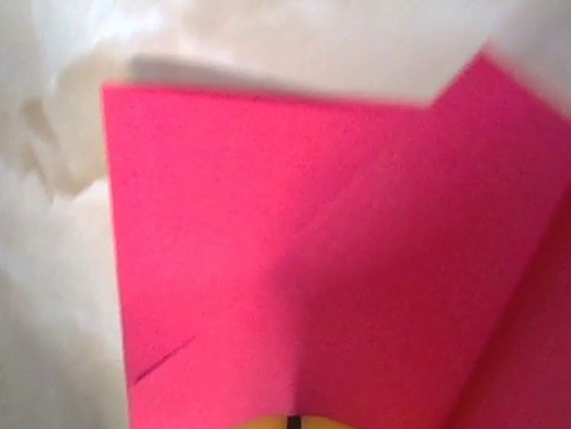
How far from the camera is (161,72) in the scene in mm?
100

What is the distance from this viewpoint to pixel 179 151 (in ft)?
0.313

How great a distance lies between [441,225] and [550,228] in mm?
12

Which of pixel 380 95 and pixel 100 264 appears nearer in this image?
pixel 380 95

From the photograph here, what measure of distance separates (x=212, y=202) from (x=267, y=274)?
0.047 feet

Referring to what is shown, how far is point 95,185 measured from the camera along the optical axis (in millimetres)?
118

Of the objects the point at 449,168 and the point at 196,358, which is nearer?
the point at 449,168

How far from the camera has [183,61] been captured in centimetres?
9.6

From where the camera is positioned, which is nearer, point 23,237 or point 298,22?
point 298,22

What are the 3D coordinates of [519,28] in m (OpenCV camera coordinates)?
(0.025, -0.020, 0.064)

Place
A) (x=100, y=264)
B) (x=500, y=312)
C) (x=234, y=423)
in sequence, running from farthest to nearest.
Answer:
1. (x=100, y=264)
2. (x=234, y=423)
3. (x=500, y=312)

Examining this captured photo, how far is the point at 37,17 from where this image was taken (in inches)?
4.73

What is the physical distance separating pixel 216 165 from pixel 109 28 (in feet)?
0.119

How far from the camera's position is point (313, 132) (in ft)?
0.261

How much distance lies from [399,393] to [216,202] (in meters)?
0.039

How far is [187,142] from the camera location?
0.308 feet

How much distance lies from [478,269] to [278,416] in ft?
0.141

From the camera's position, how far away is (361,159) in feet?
0.249

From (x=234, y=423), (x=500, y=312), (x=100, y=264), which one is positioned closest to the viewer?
(x=500, y=312)

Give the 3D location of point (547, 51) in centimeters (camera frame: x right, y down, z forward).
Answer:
(2.8, -1.7, 6.3)

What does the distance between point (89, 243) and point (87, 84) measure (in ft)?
0.105

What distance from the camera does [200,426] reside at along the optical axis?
0.108 meters

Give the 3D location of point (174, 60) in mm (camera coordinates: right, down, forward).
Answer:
(-18, -25, 98)
